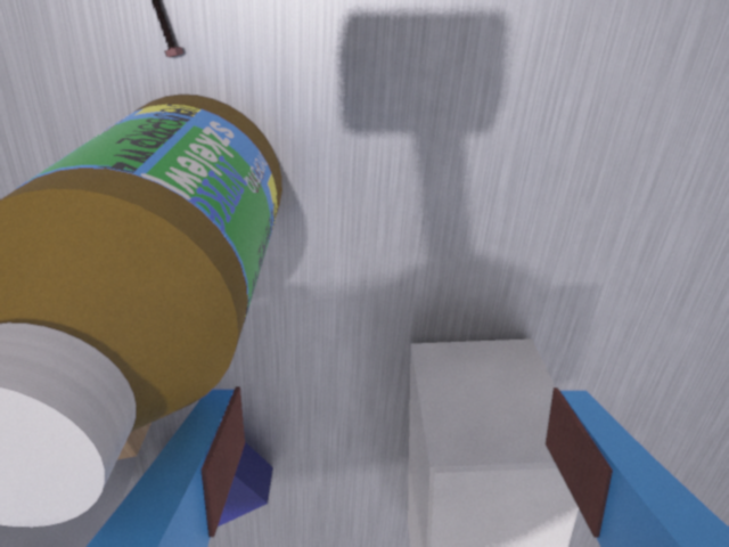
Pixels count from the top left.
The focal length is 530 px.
- closest between the bolt @ (165, 31) and the bottle @ (123, 292): the bottle
- the surface at (639, 186) z distance from camera: 0.180 meters
- the surface at (60, 114) camera depth: 0.164 meters
